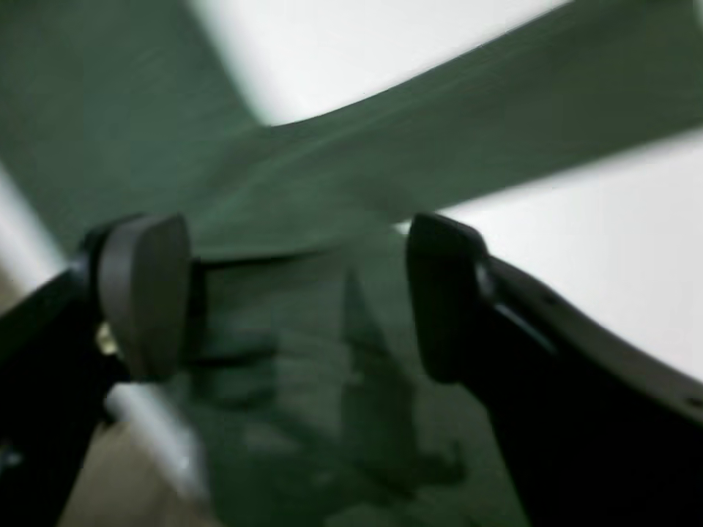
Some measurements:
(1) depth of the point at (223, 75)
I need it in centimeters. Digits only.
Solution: 21.3
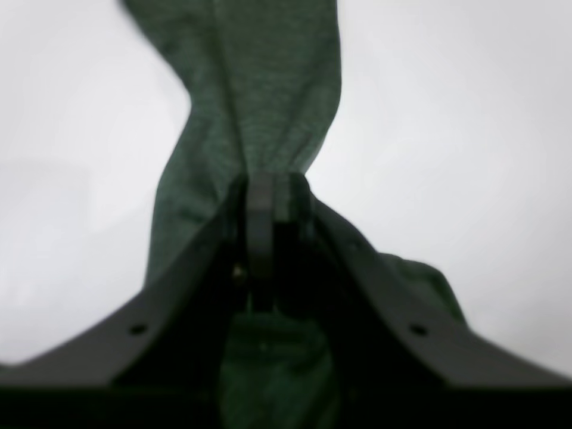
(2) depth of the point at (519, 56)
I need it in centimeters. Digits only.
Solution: 15.8
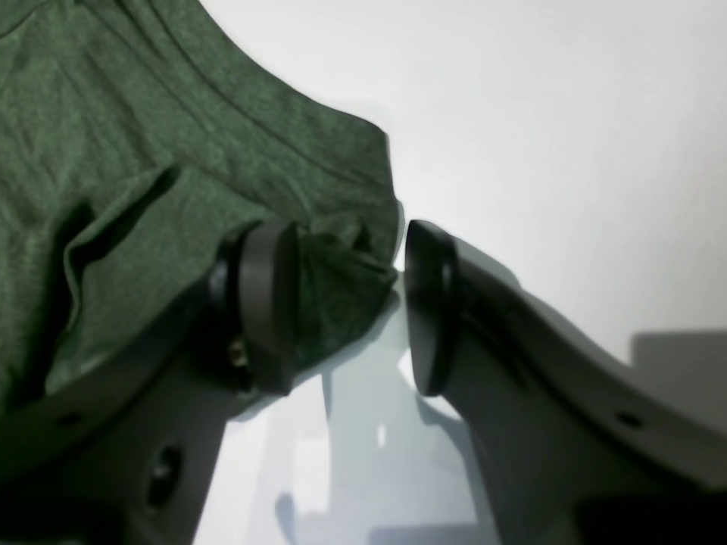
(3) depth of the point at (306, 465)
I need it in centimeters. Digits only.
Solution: 14.9
